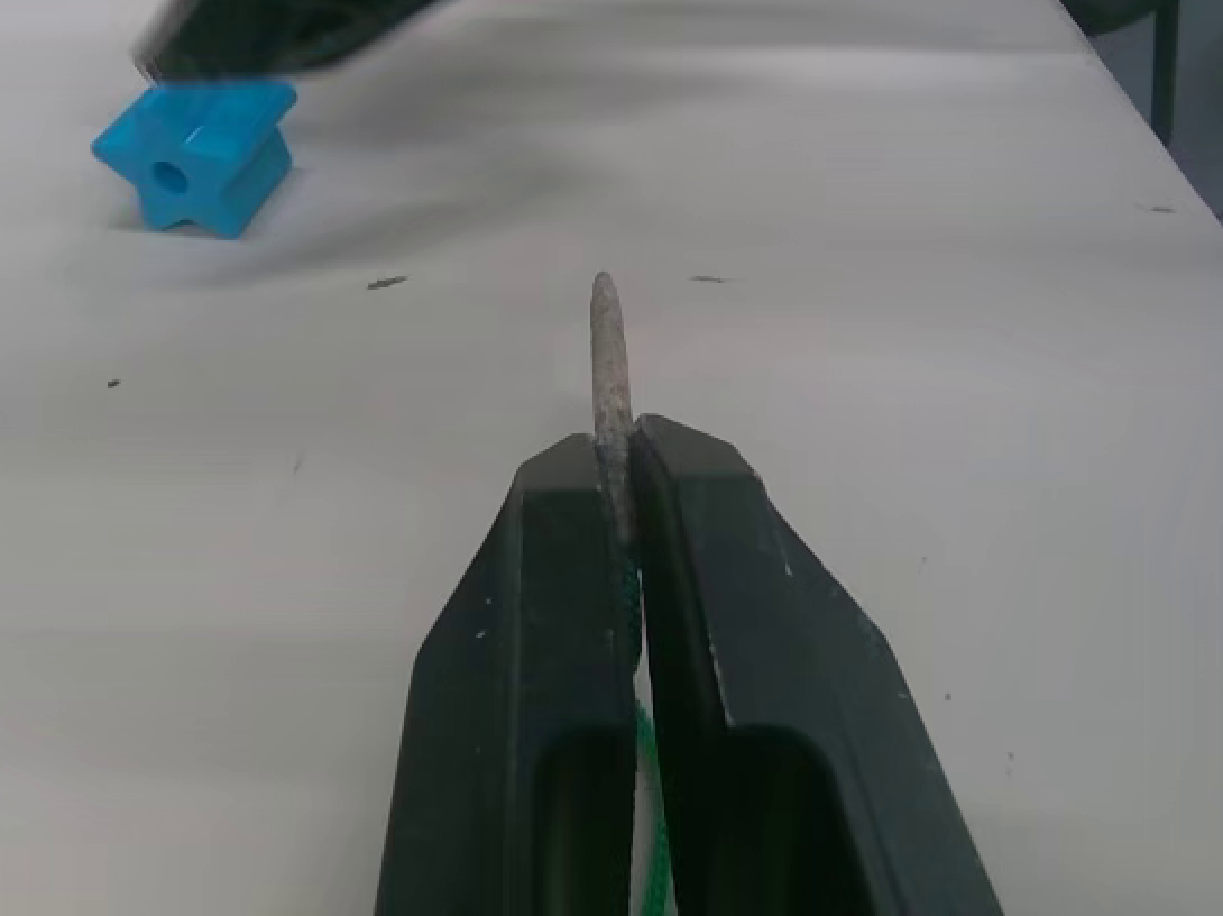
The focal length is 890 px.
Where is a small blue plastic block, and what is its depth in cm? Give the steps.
Location: (203, 151)
Edges: (97, 159), (290, 159)
Size in the image = 290 - 97 = 193 px
True size ≈ 3.8 cm
Depth = focal length × true size / size in the image = 890 × 3.8 / 193 = 17.5 cm
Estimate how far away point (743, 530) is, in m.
0.072
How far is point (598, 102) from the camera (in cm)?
20.9
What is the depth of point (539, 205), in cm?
18.3
